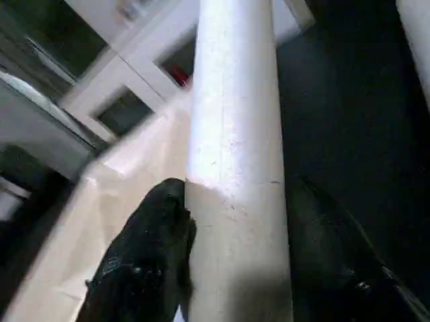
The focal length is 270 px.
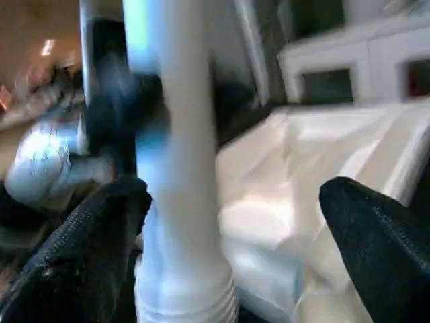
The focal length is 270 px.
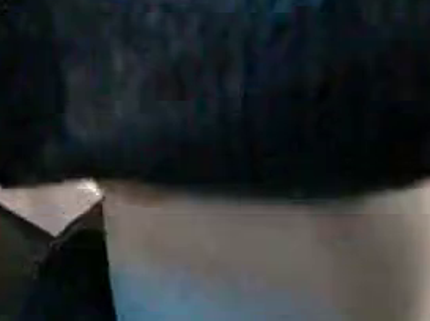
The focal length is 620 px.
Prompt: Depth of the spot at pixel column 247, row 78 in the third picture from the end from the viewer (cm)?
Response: 9.8 cm

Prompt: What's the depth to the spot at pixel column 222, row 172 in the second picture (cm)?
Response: 52.1 cm

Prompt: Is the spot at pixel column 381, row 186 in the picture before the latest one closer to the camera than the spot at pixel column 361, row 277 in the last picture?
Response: No

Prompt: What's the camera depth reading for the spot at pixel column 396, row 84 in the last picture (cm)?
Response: 4.5 cm

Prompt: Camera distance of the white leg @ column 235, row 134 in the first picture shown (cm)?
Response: 9.0 cm

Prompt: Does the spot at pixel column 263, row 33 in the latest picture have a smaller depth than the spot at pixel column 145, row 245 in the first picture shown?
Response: Yes

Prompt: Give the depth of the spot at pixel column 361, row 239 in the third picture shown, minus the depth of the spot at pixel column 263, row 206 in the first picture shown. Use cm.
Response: -3.1 cm

